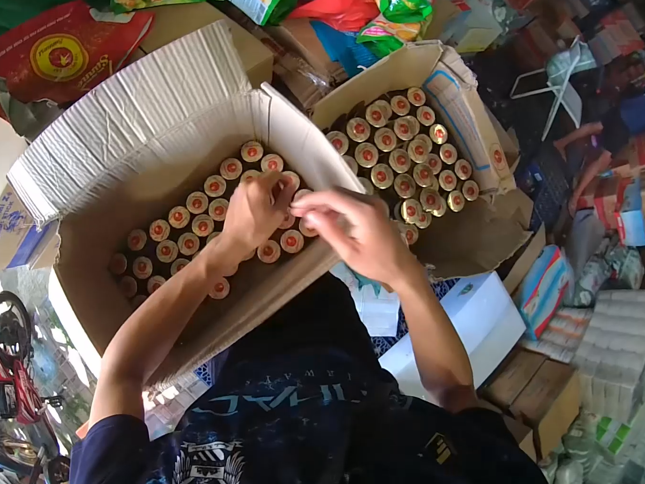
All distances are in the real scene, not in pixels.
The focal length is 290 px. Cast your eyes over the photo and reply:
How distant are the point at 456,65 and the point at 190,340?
0.840 metres

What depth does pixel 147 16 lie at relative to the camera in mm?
436

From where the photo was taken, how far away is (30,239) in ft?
1.368

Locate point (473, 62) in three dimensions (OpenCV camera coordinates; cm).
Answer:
(125.3, -140.4, 177.8)

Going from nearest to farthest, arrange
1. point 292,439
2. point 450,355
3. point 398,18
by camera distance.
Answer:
1. point 292,439
2. point 450,355
3. point 398,18

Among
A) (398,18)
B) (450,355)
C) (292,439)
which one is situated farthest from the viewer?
(398,18)

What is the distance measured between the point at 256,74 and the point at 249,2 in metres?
0.165

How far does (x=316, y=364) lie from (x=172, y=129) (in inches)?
15.24

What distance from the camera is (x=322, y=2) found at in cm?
41.8

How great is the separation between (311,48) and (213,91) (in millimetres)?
279

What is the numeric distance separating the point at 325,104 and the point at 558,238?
2274 millimetres

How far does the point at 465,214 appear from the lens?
656 mm

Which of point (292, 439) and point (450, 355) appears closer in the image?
point (292, 439)

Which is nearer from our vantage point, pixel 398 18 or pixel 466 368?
pixel 466 368

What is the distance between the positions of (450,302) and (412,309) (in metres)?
1.212

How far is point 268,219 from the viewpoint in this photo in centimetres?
39.3

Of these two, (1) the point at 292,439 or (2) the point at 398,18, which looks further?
(2) the point at 398,18

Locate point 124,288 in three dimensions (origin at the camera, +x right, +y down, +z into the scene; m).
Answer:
(-0.420, 0.101, 0.518)

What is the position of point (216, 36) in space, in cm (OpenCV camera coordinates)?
(-13.2, -27.7, 30.2)

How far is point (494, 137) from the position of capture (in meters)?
0.540

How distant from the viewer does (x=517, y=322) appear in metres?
1.331

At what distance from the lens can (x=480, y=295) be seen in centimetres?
131.2

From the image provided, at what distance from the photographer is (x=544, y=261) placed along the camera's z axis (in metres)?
1.519
